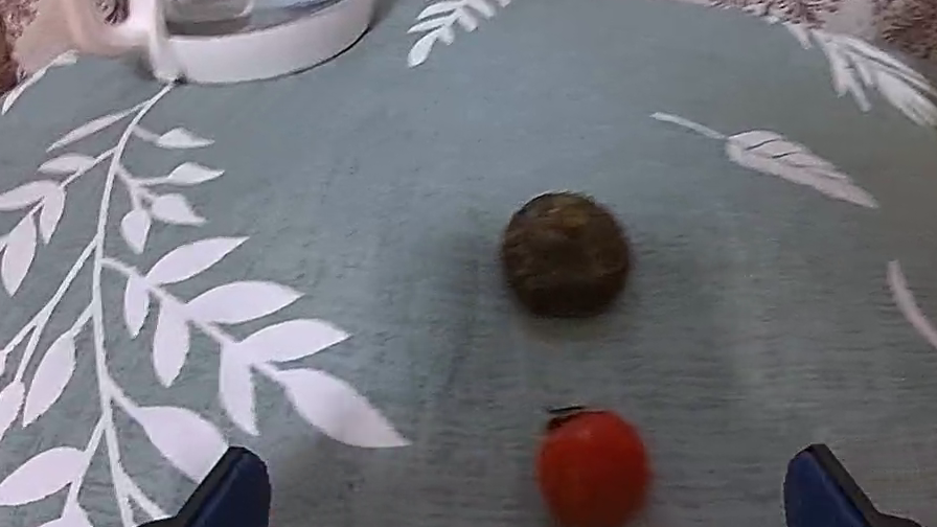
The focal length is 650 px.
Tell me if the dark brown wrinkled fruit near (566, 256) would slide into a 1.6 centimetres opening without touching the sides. No
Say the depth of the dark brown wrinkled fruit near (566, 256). 19.6 centimetres
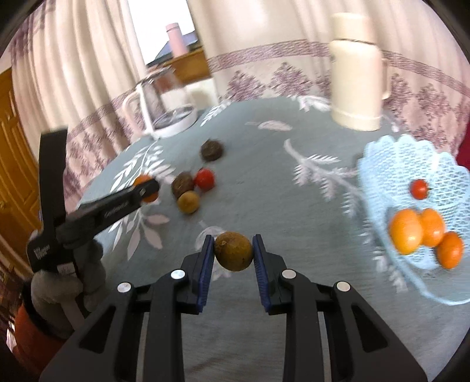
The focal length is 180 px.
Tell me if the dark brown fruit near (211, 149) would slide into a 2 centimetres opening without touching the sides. No
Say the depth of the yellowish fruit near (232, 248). 10.8 centimetres
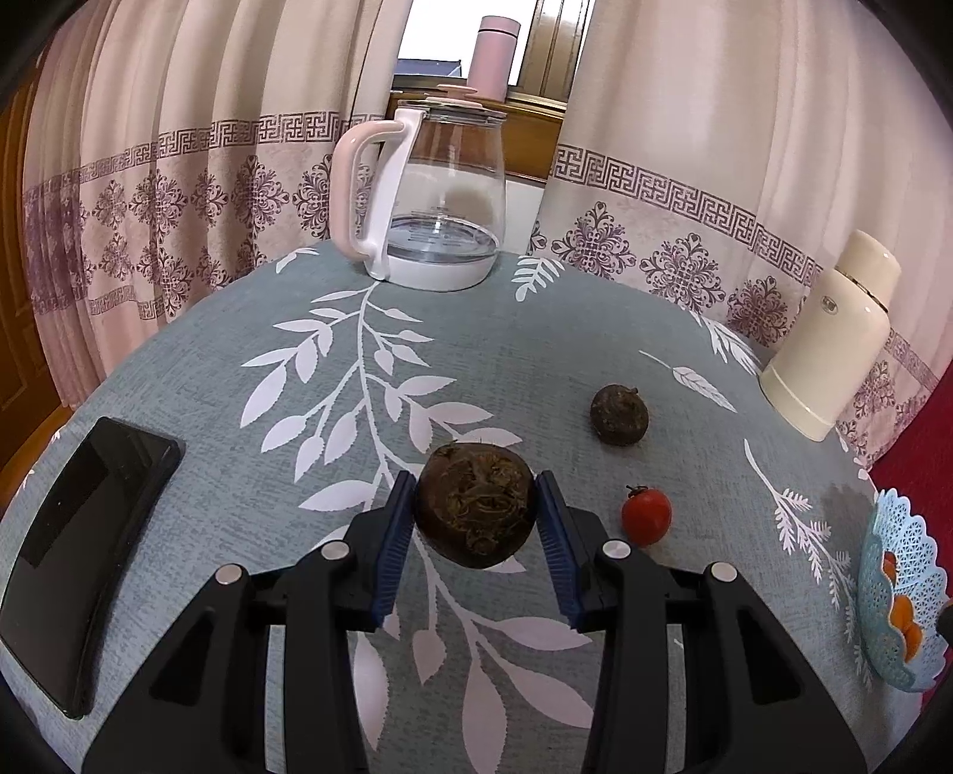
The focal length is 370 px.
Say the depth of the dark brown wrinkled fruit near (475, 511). 10.3 centimetres
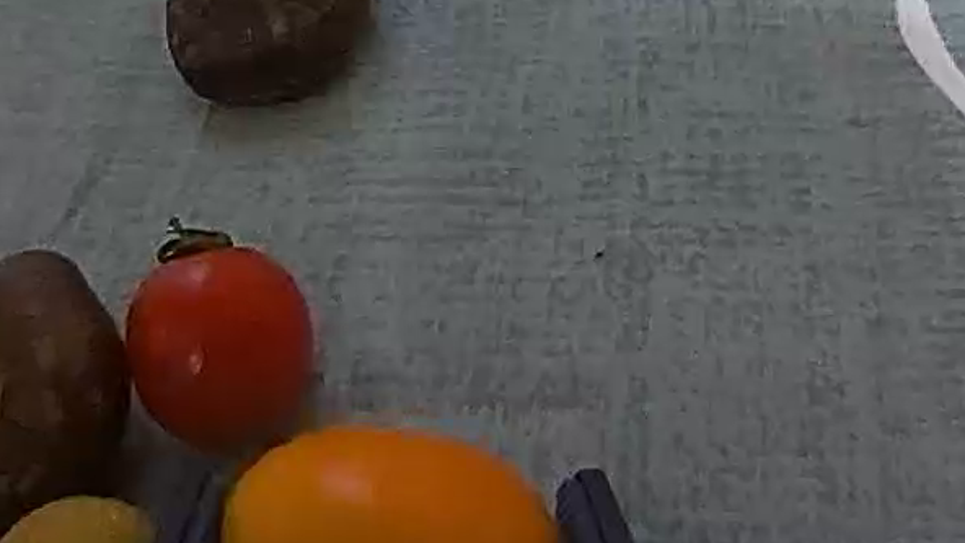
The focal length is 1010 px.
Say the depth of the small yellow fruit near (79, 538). 12.1 centimetres
